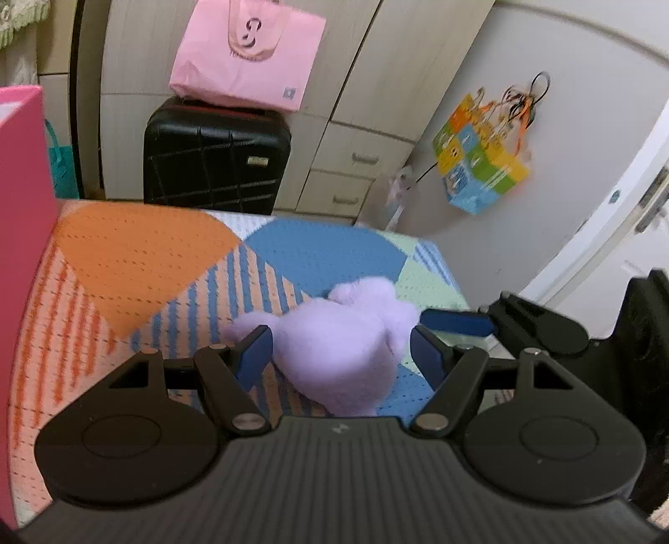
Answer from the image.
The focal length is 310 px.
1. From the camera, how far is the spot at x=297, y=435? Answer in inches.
2.1 in
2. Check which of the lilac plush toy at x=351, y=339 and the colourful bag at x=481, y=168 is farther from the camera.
the colourful bag
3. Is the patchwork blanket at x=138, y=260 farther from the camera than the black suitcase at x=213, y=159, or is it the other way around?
the black suitcase
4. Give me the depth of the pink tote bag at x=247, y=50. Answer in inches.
22.3 in
